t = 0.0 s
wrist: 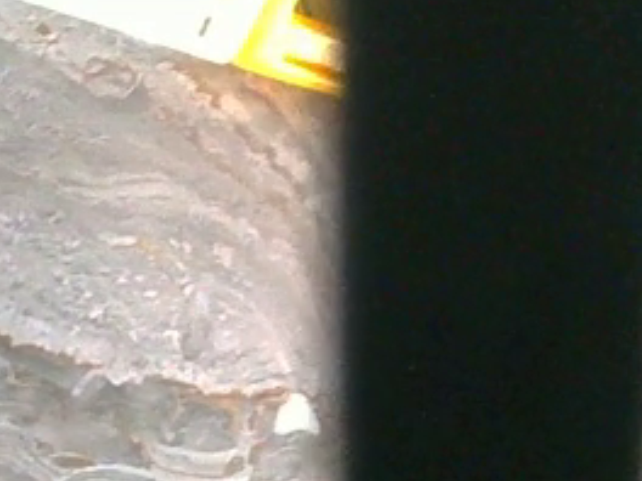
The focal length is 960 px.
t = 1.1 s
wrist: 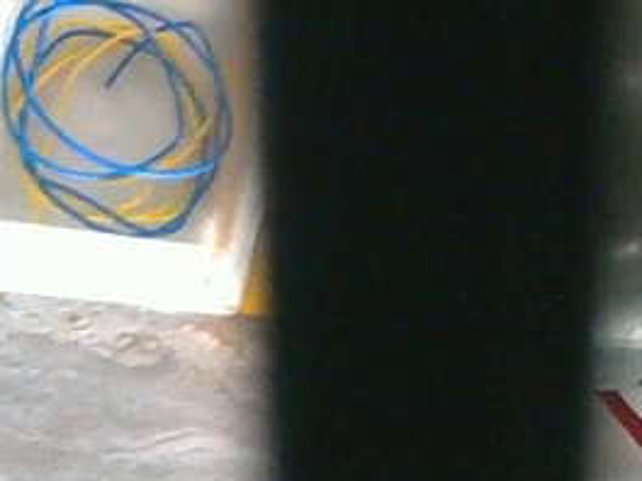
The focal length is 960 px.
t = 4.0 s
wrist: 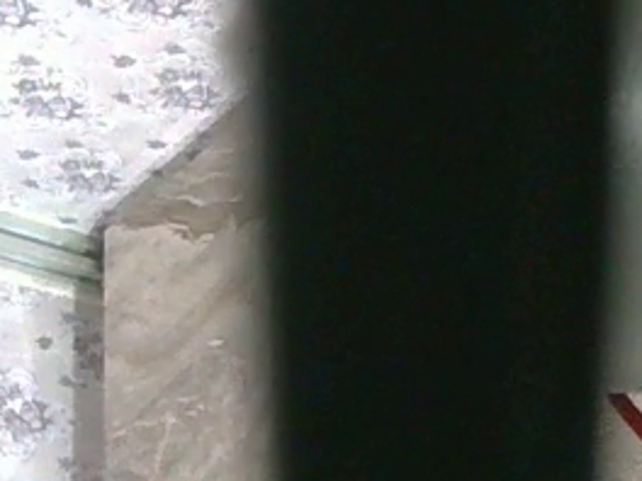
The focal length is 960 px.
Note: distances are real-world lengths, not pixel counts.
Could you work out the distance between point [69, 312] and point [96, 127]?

Around 17.3 centimetres

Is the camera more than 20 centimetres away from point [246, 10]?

Yep

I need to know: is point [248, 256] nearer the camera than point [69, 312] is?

Yep

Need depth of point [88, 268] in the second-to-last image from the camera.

Around 39.4 centimetres

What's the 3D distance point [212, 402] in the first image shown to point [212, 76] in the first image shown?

Around 13.5 centimetres

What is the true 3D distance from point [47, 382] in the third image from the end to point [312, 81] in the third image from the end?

Around 15.8 centimetres

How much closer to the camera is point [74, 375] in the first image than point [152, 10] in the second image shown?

6.6 centimetres

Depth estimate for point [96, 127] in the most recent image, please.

Around 64.8 centimetres

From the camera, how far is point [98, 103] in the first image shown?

Around 37.9 centimetres

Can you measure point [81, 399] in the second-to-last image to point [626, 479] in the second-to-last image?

Around 26.3 centimetres

